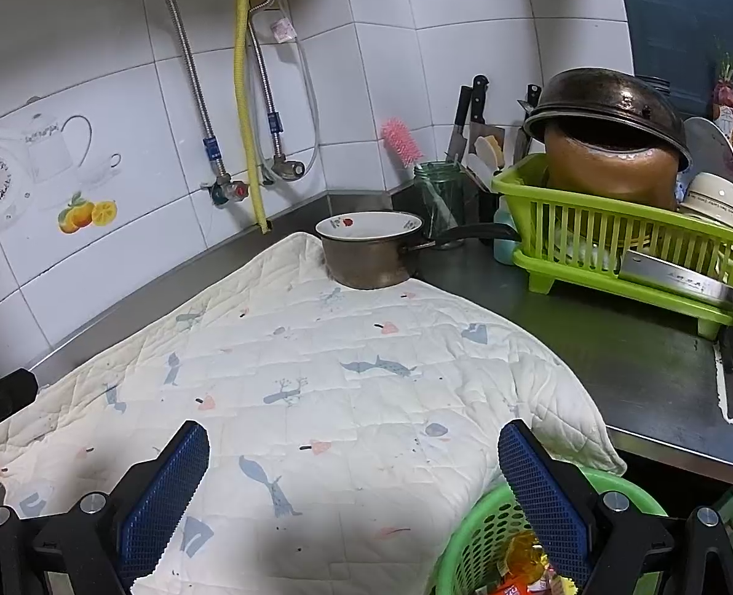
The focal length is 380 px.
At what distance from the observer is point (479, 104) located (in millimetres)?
739

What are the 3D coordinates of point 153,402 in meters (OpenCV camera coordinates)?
(-0.303, 0.146, 0.463)

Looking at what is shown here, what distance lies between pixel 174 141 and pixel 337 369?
461 millimetres

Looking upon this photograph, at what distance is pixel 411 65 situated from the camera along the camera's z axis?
73.5cm

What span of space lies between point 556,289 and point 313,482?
1.571ft

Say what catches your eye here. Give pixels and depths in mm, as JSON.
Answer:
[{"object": "steel counter", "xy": [598, 327], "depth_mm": 472}, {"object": "saucepan", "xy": [370, 253], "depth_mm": 609}, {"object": "green dish rack", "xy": [628, 235], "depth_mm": 420}, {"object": "green perforated basket", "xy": [465, 542], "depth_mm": 318}, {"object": "quilted cloth", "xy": [326, 394], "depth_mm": 440}]

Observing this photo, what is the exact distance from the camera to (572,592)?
0.944 ft

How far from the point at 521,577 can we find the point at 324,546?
281mm

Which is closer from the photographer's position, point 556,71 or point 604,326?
point 604,326

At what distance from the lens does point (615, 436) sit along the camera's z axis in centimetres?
33.0

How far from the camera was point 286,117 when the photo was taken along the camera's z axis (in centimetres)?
70.2

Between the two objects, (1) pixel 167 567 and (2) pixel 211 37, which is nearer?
(1) pixel 167 567

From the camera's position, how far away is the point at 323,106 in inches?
28.50

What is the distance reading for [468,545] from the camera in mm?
327

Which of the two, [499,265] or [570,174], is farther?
[499,265]

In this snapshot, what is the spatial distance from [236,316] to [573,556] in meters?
0.639

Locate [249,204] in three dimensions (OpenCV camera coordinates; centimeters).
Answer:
(-22.4, -18.3, 69.5)

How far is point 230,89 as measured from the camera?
590mm
